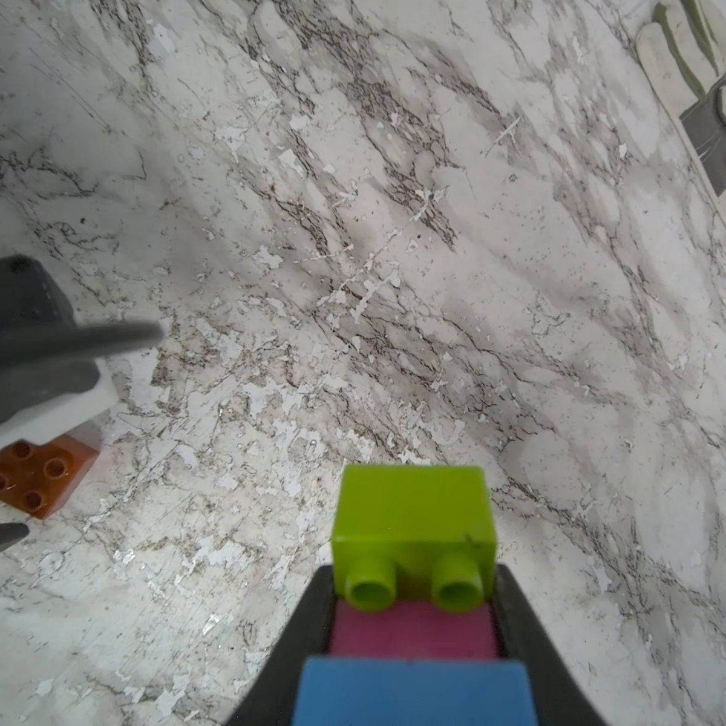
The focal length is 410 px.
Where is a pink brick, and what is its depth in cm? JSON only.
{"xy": [412, 634], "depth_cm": 7.2}
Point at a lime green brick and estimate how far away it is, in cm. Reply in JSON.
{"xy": [412, 509], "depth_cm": 7.7}
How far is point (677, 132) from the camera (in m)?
0.366
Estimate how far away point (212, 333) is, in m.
0.238
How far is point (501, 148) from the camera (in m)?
0.305
